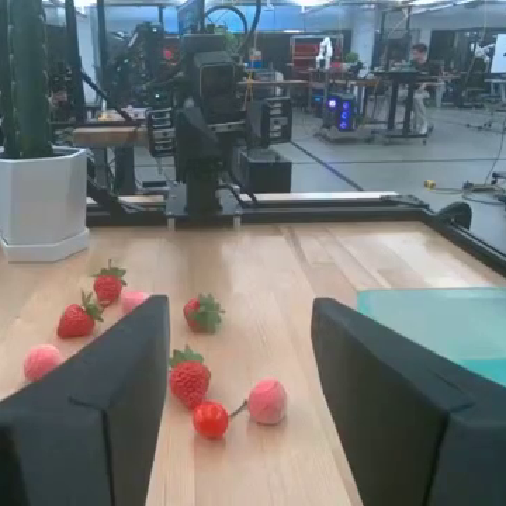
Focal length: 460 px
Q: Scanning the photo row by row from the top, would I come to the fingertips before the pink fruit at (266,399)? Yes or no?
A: yes
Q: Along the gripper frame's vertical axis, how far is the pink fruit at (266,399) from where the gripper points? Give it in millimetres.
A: 162 mm down
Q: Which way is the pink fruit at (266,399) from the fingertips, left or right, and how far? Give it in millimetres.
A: 38 mm to the right
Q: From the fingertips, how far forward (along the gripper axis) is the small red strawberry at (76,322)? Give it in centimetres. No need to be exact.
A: 30 cm
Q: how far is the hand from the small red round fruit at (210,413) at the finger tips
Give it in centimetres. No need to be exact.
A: 23 cm
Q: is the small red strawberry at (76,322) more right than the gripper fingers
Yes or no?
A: no
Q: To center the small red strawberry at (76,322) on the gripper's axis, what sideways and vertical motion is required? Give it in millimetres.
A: 131 mm to the left / 165 mm down
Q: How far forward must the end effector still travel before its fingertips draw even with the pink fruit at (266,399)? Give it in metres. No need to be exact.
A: 0.18 m
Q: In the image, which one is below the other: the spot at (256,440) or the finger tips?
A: the spot at (256,440)
